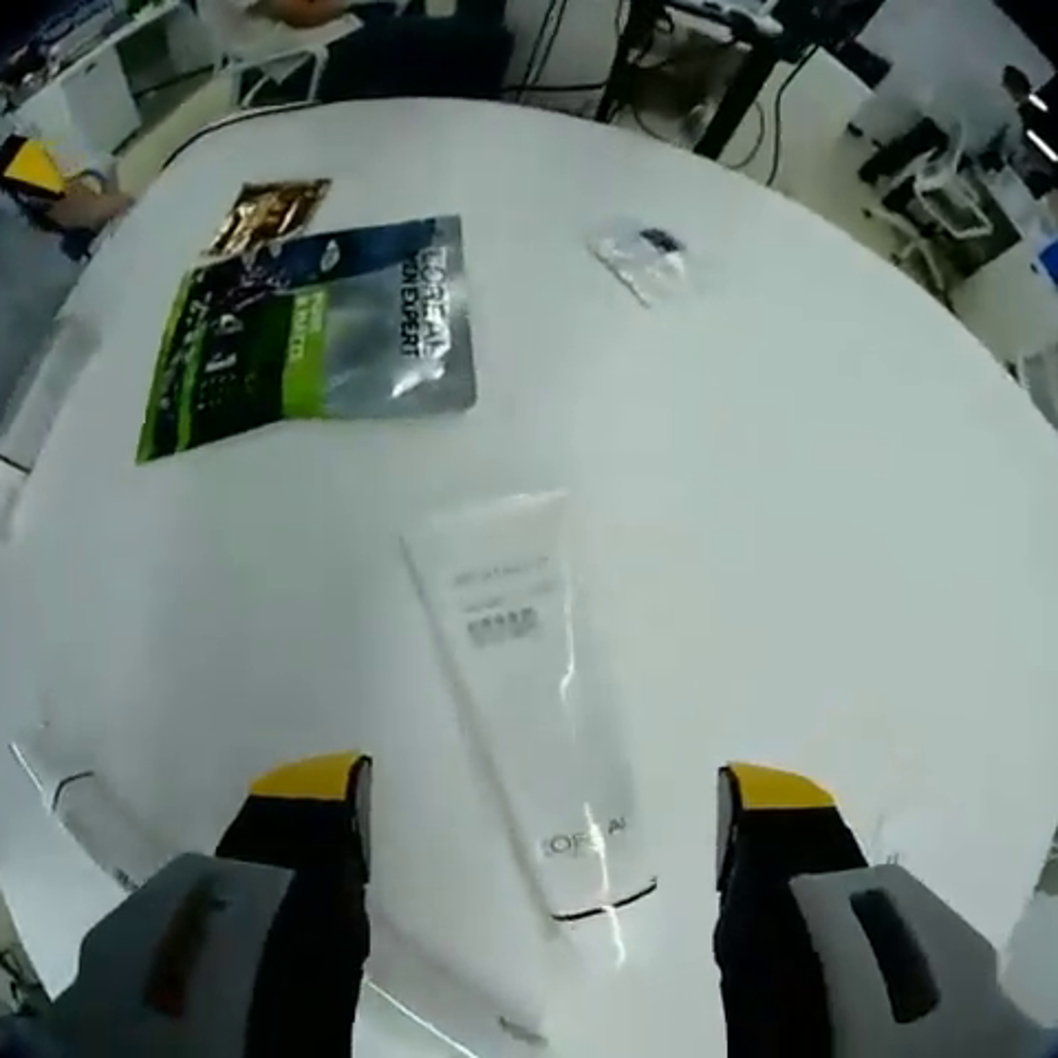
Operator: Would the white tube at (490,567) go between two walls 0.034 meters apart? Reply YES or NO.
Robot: NO.
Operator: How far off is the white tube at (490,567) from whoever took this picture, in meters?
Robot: ~0.169 meters.
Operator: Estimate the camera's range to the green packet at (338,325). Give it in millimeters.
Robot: ~171 millimeters.
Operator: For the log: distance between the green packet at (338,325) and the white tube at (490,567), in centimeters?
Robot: ~12.3 centimeters.
